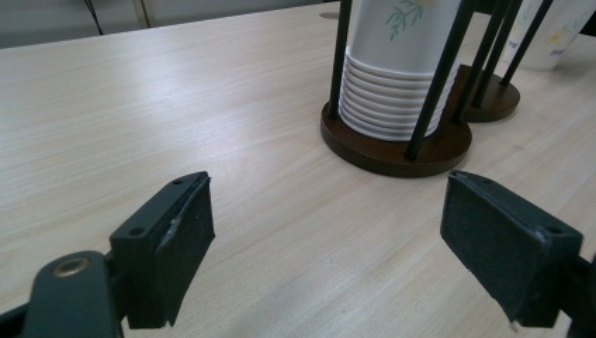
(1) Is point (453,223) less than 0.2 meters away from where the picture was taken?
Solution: yes
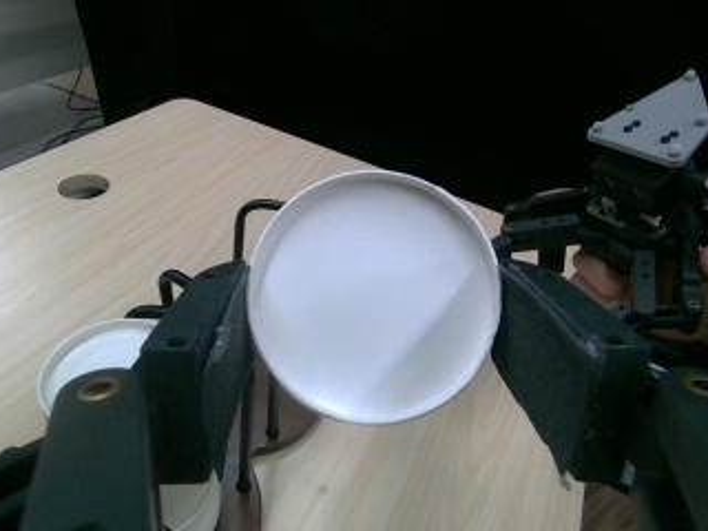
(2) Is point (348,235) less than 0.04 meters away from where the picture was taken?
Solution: no
